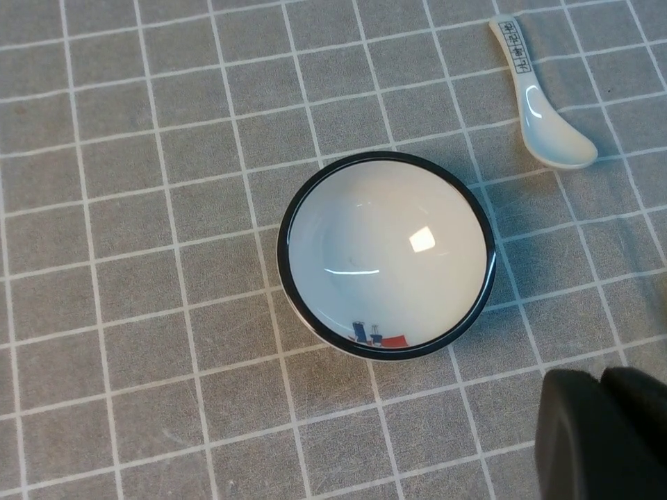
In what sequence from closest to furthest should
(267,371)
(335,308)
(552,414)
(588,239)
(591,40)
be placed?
(552,414)
(335,308)
(267,371)
(588,239)
(591,40)

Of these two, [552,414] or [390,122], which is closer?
[552,414]

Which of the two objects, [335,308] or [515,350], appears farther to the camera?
[515,350]

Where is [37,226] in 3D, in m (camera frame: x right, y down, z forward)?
(-0.173, -0.014, 0.373)

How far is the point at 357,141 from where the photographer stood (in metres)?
0.399

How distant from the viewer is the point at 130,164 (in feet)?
1.272

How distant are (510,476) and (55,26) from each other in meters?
0.393

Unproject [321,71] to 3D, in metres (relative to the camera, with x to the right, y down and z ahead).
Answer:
(-0.008, -0.117, 0.413)

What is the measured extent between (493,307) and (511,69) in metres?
0.162

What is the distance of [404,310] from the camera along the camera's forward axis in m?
0.341

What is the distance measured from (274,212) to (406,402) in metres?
0.136

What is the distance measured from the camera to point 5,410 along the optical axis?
34.1 centimetres

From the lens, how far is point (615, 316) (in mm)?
368

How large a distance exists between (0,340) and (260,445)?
0.509 ft

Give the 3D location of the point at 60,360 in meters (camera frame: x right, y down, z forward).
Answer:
(-0.150, 0.061, 0.350)

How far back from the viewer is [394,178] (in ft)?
1.118

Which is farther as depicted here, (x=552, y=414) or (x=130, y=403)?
(x=130, y=403)

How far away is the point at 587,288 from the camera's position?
37.2cm

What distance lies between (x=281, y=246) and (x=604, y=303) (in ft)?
0.645

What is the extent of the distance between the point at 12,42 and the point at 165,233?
0.548ft

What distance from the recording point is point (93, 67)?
1.337ft

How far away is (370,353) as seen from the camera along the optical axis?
30.4 cm

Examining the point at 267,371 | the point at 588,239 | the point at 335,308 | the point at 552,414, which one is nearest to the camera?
the point at 552,414
